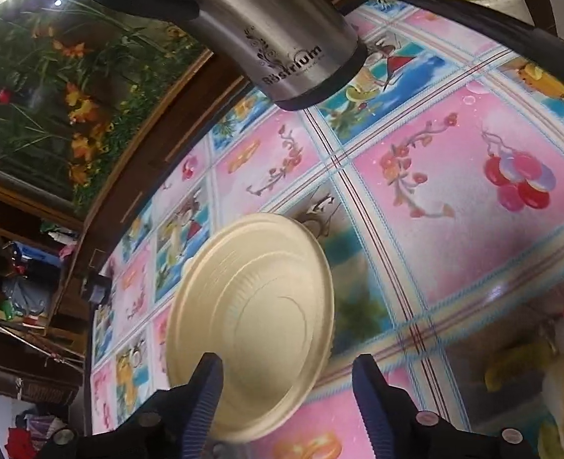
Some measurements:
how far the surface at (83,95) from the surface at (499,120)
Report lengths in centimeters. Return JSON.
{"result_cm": 126.7}
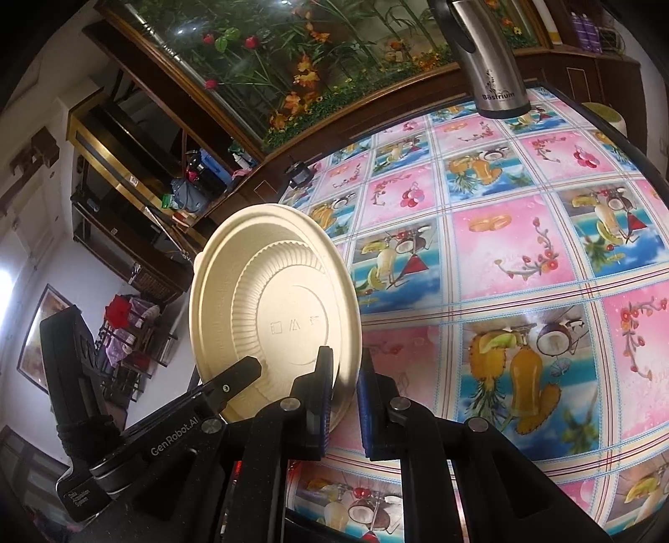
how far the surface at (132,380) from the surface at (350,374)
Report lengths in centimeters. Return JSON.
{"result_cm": 434.0}
